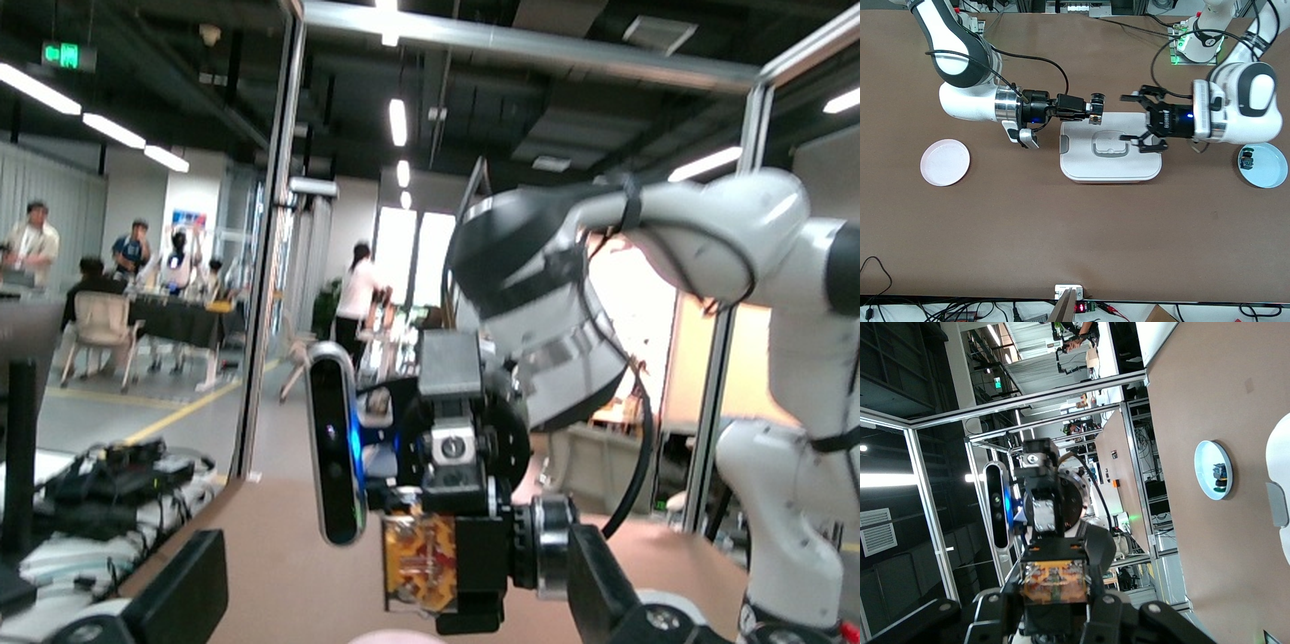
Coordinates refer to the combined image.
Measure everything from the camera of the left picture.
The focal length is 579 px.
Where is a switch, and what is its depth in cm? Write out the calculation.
Position in the image: (429, 562)
Edges: (419, 515), (419, 609)
Apparent size = 609 - 515 = 94 px
Actual size: about 3.7 cm
Depth = focal length * actual size / apparent size = 579 * 3.7 / 94 = 22.8 cm
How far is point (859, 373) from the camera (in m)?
0.71
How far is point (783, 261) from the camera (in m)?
0.61
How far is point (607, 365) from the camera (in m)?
0.42
